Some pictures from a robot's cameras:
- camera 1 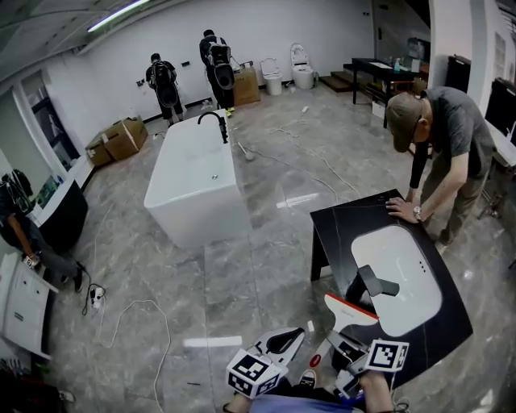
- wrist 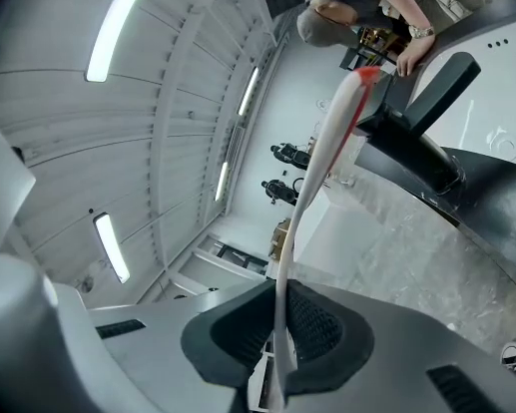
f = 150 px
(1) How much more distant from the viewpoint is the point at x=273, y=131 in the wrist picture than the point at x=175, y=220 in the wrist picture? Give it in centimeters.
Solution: 99 cm
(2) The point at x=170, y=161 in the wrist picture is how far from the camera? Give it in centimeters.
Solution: 253 cm
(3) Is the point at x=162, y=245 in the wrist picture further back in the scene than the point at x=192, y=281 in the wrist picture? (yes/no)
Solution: No
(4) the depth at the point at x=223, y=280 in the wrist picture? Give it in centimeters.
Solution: 376 cm
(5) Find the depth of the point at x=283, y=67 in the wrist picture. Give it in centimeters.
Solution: 356 cm
